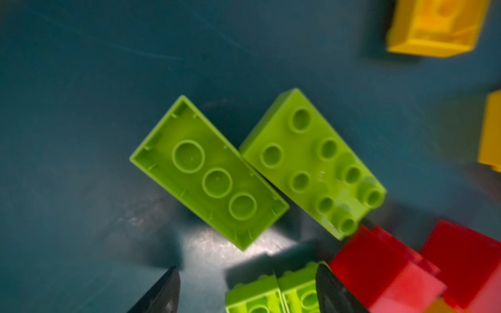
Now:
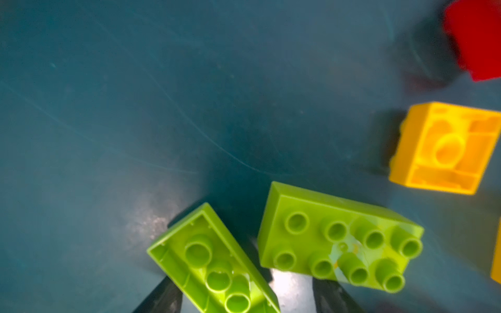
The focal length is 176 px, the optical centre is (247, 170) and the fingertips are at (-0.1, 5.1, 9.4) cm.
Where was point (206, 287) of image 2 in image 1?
[206, 193]
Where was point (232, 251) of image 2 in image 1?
[225, 141]
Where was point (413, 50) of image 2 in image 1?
out of view
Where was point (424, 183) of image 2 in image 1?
[426, 38]
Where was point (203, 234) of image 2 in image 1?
[190, 128]
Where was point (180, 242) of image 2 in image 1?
[166, 142]
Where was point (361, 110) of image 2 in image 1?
out of view
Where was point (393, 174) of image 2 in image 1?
[391, 43]
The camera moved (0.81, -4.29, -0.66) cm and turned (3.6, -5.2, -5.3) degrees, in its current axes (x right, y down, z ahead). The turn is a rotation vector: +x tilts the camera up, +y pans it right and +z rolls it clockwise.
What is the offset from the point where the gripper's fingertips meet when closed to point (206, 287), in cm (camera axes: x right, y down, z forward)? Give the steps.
In image 1: (206, 193)
Lens distortion: small
With the camera's turn undone = (206, 193) rotated by (-3.6, 5.2, 5.3) degrees = (220, 201)
Parallax in y = 201 − 287 = -86 px
Pixels from centre = 201 − 170 = 31 px
Depth = (focal length × move down − pixels from centre × move ahead) ÷ parallax = (176 × (-4.29) − 31 × (-0.66)) ÷ (-86) = (-755.04 − (-20.46)) ÷ (-86) = -734.58 ÷ (-86) = 8.5 cm
Right of the camera ≈ -2.0 cm
Down from the camera ≈ 5.3 cm
Offset = (right, down, depth) − fingertips = (-2.0, 5.3, 8.5) − (-0.1, 5.1, 9.4) = (-1.9, 0.2, -0.9) cm
Between the fingers? yes
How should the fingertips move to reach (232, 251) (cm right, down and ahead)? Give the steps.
In image 1: (225, 141)
Lens distortion: small
With the camera's turn undone = (225, 141) rotated by (-3.6, 5.2, 5.3) degrees = (243, 151)
Parallax in y = 151 − 251 = -100 px
Pixels from centre = 151 − 170 = -19 px
Depth = (focal length × move down − pixels from centre × move ahead) ÷ parallax = (176 × (-4.29) − (-19) × (-0.66)) ÷ (-100) = (-755.04 − 12.54) ÷ (-100) = -767.58 ÷ (-100) = 7.7 cm
Right of the camera ≈ -0.6 cm
Down from the camera ≈ 3.3 cm
Offset = (right, down, depth) − fingertips = (-0.6, 3.3, 7.7) − (-0.1, 5.1, 9.4) = (-0.5, -1.8, -1.7) cm
Between the fingers? no
